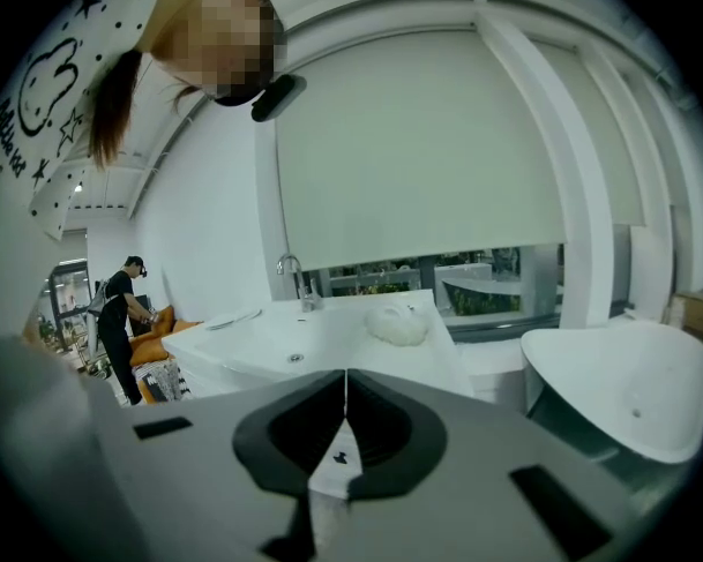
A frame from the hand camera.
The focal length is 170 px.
Seen from the camera, of the spot at <404, 293> and the spot at <284, 207> the further one is the spot at <284, 207>.
The estimated depth of the spot at <349, 315> from the camera is 24.6 inches.
Comparing the spot at <227, 304> with the spot at <442, 169>, the nearer to the camera is the spot at <442, 169>.
The camera is separated from the spot at <359, 339> by 17.3 inches.
